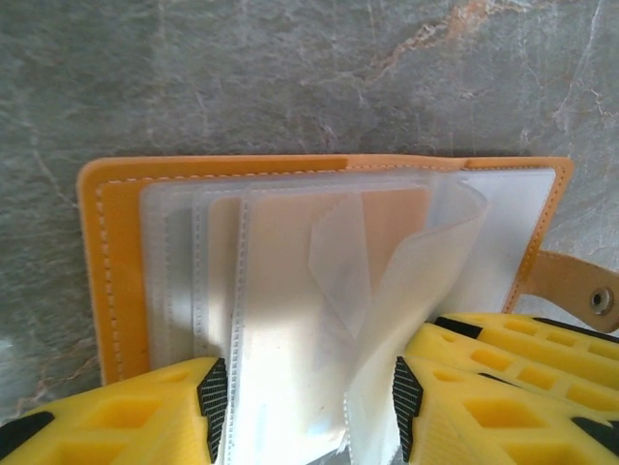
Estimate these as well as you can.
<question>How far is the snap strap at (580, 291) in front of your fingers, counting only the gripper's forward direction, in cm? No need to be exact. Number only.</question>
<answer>6</answer>
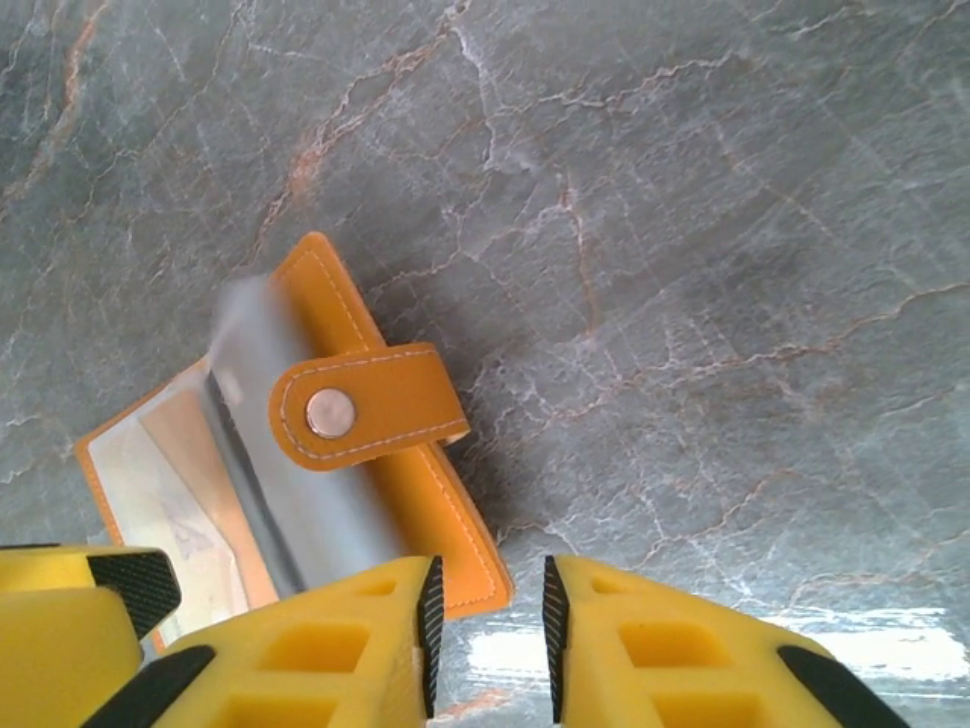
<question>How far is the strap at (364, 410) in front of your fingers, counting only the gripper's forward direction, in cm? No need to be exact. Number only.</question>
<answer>5</answer>
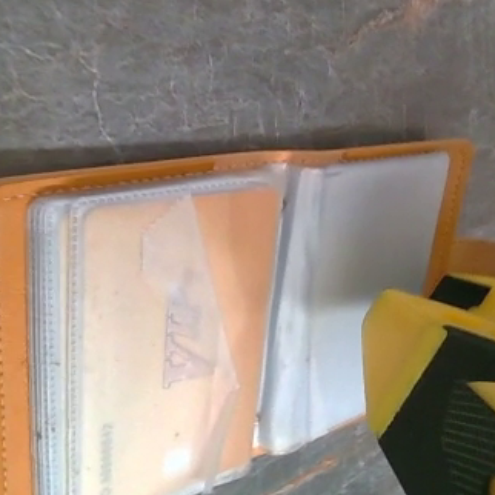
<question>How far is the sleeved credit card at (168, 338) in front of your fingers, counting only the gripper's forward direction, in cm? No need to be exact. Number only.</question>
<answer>5</answer>
